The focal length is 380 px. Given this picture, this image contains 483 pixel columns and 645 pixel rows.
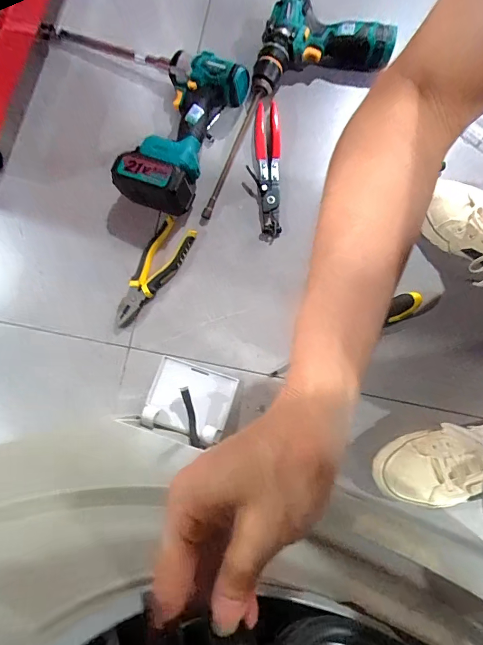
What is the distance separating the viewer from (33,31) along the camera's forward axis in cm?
52.9

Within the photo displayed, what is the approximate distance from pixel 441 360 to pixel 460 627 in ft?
1.118

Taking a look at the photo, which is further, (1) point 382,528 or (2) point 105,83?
(2) point 105,83

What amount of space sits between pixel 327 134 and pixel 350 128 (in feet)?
1.380

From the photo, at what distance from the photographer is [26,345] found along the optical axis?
0.553 metres

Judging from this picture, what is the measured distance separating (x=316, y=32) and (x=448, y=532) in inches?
27.57

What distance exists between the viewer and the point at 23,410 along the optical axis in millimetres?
536

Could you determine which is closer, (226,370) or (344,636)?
(344,636)

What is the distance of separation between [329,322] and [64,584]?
0.605ft

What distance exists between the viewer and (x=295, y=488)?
0.567 ft

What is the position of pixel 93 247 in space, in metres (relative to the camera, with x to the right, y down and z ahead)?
(-0.221, -0.112, 0.561)

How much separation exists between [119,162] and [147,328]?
9.01 inches

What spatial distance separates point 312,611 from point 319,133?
61.4 centimetres

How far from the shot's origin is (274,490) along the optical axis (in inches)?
6.81

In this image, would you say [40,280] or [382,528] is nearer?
[382,528]

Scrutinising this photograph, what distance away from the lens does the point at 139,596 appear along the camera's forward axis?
0.615ft

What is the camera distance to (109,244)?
56.3 centimetres

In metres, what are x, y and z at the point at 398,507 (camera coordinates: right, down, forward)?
(0.214, 0.251, 0.511)

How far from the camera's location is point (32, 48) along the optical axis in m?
0.540

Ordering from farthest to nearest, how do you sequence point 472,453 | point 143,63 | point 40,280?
point 40,280 → point 143,63 → point 472,453

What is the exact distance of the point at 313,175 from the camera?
0.636 metres

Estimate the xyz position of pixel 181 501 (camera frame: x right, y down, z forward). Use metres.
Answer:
(-0.029, 0.085, 0.179)

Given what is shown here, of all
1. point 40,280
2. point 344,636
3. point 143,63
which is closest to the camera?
point 344,636
